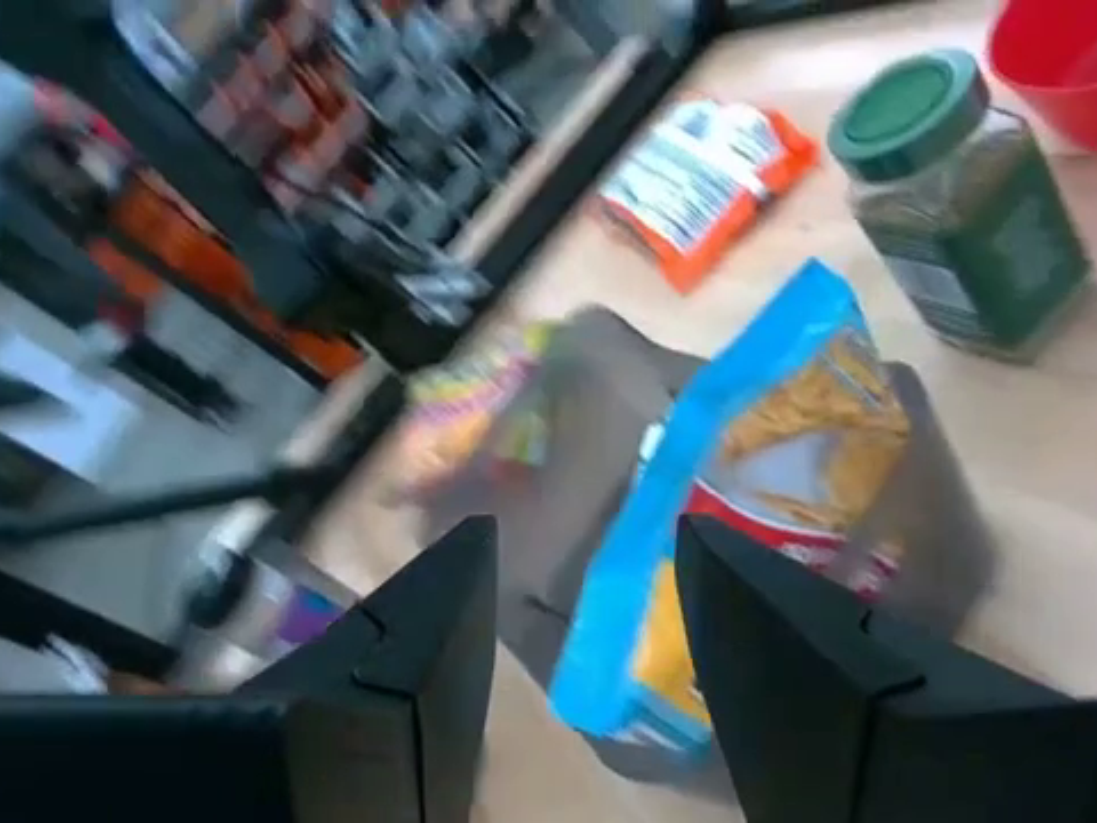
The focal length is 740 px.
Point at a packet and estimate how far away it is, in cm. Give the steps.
Pixel: (725, 156)
Endpoints: (641, 241), (766, 111)
Size in pixels = √((766 - 641)² + (241 - 111)²) = 180 px
True size ≈ 10.6 cm
Depth = focal length · true size / size in pixels = 740 · 10.6 / 180 = 43.6 cm
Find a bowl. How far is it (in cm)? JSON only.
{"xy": [1095, 42], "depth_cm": 31.7}
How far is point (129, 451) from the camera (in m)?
3.939
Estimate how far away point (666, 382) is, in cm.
36.1
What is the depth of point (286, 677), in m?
0.060
